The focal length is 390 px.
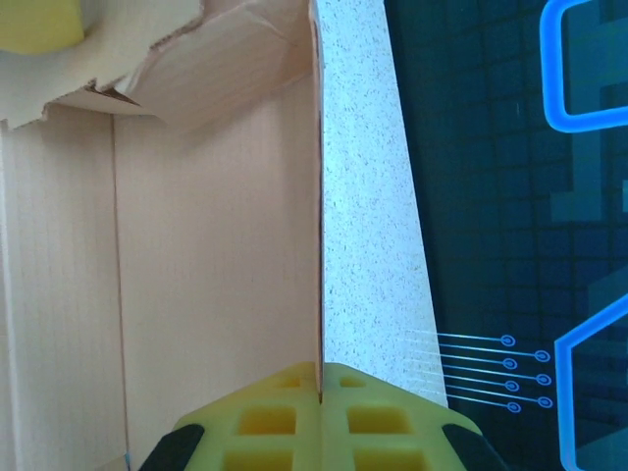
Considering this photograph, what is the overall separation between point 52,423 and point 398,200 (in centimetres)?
36.5

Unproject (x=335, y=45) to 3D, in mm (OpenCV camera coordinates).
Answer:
(17, -165, 325)

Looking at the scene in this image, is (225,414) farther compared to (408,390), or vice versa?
(408,390)

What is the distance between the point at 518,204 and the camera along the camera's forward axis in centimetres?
43.8

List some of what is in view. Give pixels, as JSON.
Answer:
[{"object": "paper box", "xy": [217, 246]}]

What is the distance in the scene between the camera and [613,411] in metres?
0.468

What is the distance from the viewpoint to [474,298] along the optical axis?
0.507 m

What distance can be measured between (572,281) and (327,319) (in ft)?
1.037

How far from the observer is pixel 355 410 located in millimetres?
71

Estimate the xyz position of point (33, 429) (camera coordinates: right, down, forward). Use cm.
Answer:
(-10.2, 6.9, 13.8)

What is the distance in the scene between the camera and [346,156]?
0.336 m

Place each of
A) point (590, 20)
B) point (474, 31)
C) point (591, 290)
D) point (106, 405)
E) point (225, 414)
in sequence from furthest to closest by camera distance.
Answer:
point (591, 290)
point (474, 31)
point (590, 20)
point (106, 405)
point (225, 414)

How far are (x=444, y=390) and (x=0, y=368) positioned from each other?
21.65 inches

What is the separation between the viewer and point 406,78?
17.68 inches

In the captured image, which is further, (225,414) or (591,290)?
(591,290)

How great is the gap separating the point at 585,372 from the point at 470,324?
0.463 feet

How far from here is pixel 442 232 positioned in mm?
497

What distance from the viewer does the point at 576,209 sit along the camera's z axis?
1.347 ft
